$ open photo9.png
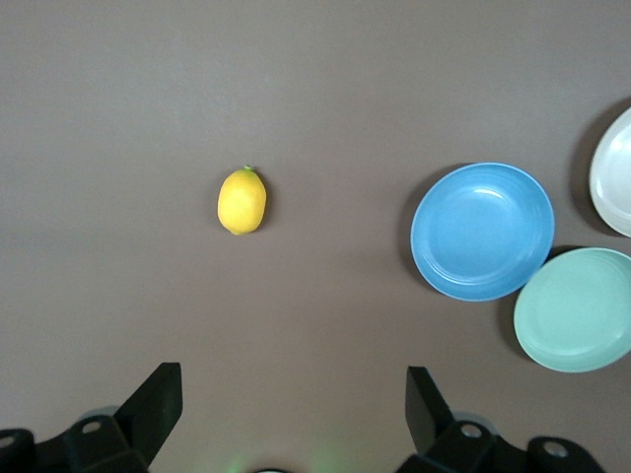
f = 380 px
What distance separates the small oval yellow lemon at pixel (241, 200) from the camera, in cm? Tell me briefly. Estimated at 49 cm.
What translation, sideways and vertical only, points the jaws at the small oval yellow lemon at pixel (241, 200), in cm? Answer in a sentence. Slide 9 cm to the left and 8 cm up.
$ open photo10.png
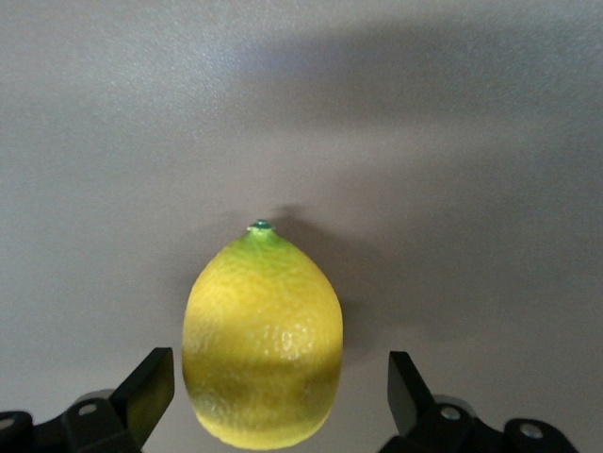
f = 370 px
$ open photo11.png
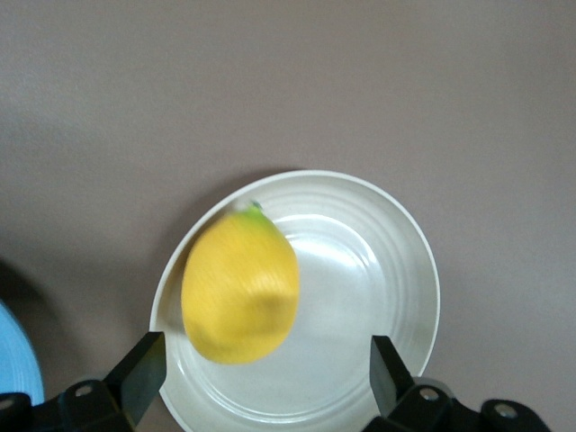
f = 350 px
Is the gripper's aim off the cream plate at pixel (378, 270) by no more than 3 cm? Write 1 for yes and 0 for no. 0
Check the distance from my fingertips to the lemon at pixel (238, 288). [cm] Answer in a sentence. It measures 3 cm.
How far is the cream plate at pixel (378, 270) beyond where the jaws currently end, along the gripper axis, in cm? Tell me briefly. Approximately 9 cm.
